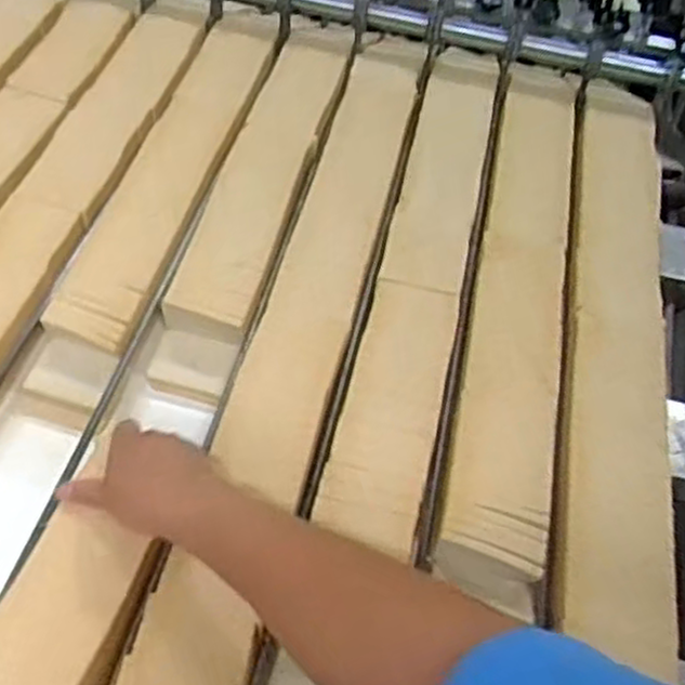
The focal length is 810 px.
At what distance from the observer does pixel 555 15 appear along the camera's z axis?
1.07 meters

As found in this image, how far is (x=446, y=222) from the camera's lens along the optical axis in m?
0.79

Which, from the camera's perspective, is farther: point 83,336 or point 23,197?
point 23,197

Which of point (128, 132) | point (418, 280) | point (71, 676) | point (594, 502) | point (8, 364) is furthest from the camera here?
point (128, 132)

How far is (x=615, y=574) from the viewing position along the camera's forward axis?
0.57 metres

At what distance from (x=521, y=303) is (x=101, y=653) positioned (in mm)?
446

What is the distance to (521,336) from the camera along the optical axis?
698 mm

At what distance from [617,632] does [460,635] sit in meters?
0.20

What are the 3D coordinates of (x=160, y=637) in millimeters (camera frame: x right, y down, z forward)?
(-119, 194, 527)

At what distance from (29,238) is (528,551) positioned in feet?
1.69

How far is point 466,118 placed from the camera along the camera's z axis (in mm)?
885

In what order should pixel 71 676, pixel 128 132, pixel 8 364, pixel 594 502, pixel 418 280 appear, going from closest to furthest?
pixel 71 676 → pixel 594 502 → pixel 8 364 → pixel 418 280 → pixel 128 132

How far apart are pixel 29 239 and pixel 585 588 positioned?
0.56m

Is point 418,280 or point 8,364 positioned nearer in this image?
point 8,364

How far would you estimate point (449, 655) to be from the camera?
1.277ft

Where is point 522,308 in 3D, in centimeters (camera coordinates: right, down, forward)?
(15.8, -3.0, 72.1)

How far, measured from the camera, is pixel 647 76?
34.80 inches

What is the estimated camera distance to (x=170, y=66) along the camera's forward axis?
89.7 cm

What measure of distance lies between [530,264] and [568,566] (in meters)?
0.29

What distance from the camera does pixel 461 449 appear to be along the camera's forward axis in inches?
25.12

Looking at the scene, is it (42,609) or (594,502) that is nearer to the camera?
(42,609)

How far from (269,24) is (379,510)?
0.63 meters

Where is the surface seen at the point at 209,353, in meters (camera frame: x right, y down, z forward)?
(-0.120, 0.010, 0.725)
